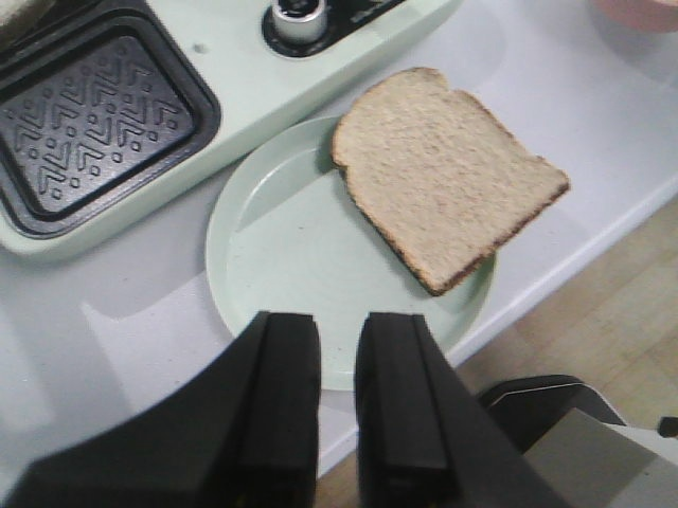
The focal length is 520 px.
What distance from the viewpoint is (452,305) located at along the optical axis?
33.5 cm

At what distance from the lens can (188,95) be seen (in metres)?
0.322

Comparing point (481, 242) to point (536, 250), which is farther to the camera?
point (536, 250)

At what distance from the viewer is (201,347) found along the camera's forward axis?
33.3cm

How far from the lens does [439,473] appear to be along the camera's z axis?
7.0 centimetres

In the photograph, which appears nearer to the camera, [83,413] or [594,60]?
[83,413]

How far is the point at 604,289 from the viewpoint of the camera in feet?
3.536

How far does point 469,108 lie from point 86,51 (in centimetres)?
25.2

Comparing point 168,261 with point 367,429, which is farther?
point 168,261

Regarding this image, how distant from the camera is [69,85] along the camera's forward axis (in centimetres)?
32.9

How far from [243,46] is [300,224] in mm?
121

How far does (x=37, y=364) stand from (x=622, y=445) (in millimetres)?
678

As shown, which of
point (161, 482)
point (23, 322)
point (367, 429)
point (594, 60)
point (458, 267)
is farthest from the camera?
point (594, 60)

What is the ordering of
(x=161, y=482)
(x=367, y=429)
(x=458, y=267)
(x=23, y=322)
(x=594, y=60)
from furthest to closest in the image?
(x=594, y=60) → (x=23, y=322) → (x=458, y=267) → (x=367, y=429) → (x=161, y=482)

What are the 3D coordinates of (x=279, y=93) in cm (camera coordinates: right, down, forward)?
(-3.8, -8.5, 32.3)

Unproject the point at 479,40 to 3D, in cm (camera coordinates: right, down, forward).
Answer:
(10.8, -14.7, 40.4)

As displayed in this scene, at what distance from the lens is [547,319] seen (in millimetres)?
1062

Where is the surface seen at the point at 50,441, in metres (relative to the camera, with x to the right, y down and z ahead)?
(-0.175, 0.128, 0.316)

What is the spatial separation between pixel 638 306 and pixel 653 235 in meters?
0.162

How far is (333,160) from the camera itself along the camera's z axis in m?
0.350

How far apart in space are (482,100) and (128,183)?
254 mm

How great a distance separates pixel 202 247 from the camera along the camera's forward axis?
0.354m

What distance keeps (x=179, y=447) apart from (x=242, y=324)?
0.262m
